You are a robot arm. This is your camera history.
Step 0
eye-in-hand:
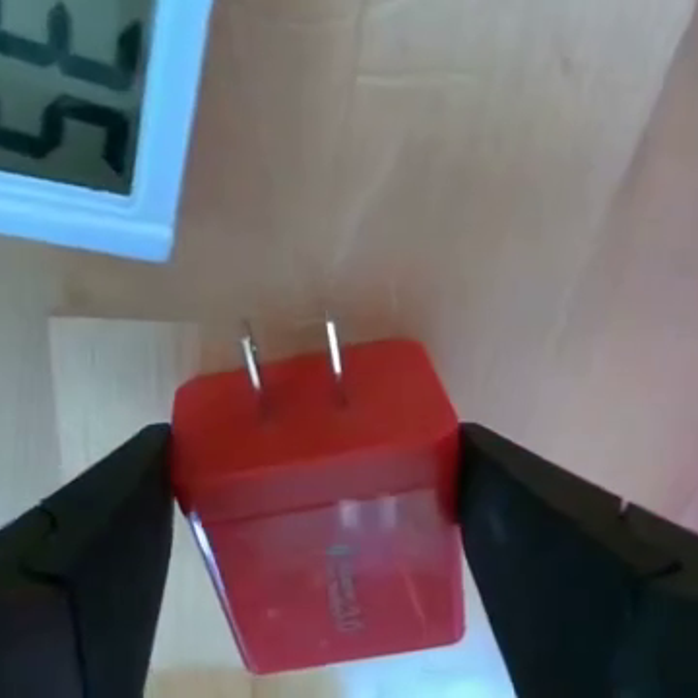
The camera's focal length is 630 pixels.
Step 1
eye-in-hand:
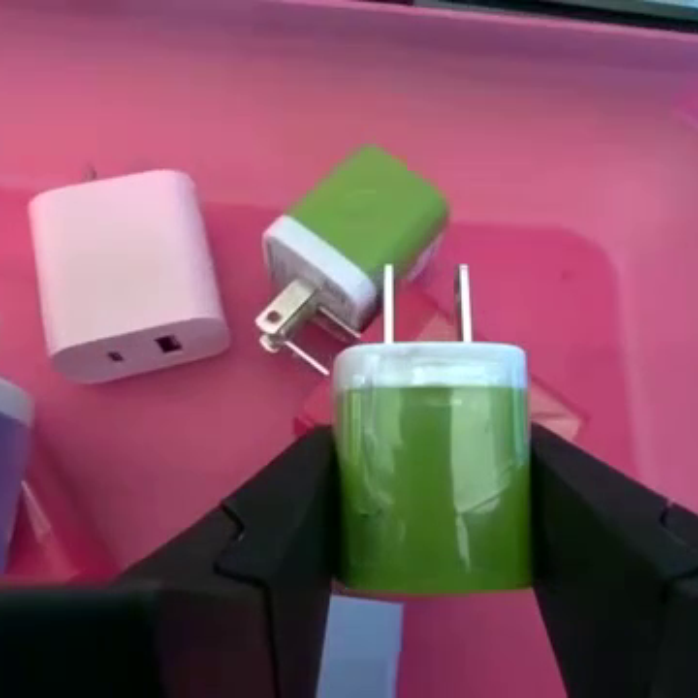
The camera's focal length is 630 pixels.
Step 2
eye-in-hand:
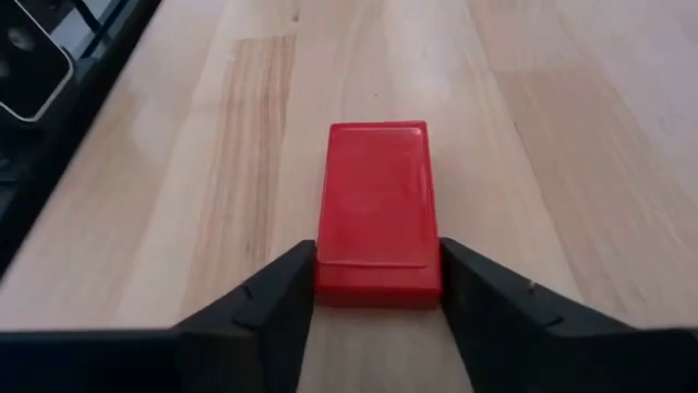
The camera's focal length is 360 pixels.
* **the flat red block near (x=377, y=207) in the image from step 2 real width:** 0.032 m
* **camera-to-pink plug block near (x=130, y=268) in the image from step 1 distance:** 0.152 m
